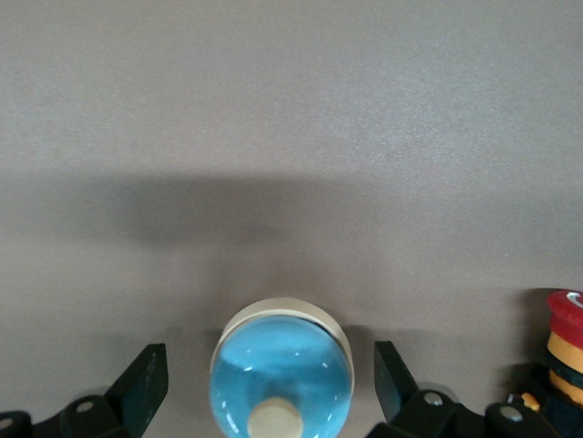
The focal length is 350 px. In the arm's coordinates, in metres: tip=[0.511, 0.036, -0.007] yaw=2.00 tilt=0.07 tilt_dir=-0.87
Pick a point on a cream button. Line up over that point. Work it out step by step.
Cream button: at (275, 420)
Spot straight below the gripper: (270, 349)
Gap right in the picture ≈ 0.007 m
Gap up in the picture ≈ -0.001 m
Picture right, in the arm's axes = (cos(yaw), sin(yaw)) = (cos(2.00), sin(2.00)) = (-0.416, 0.909)
Picture up, in the arm's axes = (-sin(yaw), cos(yaw)) = (-0.909, -0.416)
Move = gap right · picture right + gap up · picture up = 0.007 · (-0.416, 0.909) + (-0.001) · (-0.909, -0.416) = (-0.002, 0.007) m
Target = tip + move = (0.511, 0.036) + (-0.002, 0.007) = (0.509, 0.043) m
Length of the move = √((-0.002)² + 0.007²) = 0.007 m
Lined up before moving (within 0.02 m)? 0.007 < 0.02, so yes
